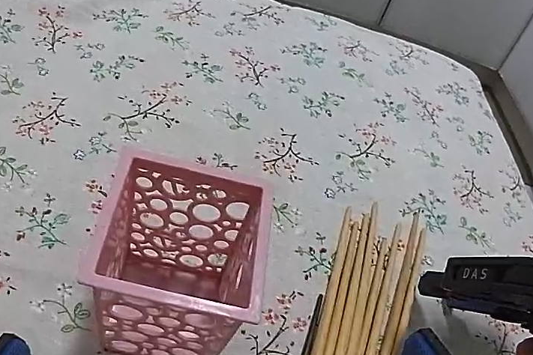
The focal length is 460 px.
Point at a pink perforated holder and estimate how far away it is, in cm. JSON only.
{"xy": [173, 264], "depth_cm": 29.2}
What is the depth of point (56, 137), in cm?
34.2
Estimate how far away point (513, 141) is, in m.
1.02
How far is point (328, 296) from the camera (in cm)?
30.8
